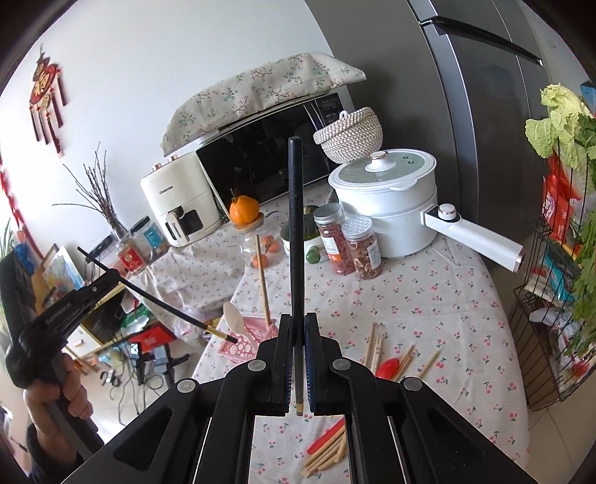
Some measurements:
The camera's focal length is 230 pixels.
(1) Which is nearer to us in this shot, point (370, 126) or the pink perforated plastic basket located at (249, 341)?
Solution: the pink perforated plastic basket located at (249, 341)
(2) What distance separates point (323, 119) from the camera? A rough figure will do.
Solution: 563 millimeters
(3) Farther one, point (408, 97) or point (160, 97)?
Solution: point (160, 97)
(4) From the camera's point of view, is point (298, 433) more than 100 millimeters away?
Solution: yes
(5) How far into the scene is point (487, 183), counting from the camera? A rough figure will do.
Solution: 424 millimeters
(6) depth of point (134, 408)
A rough figure will do.
Solution: 732 millimeters
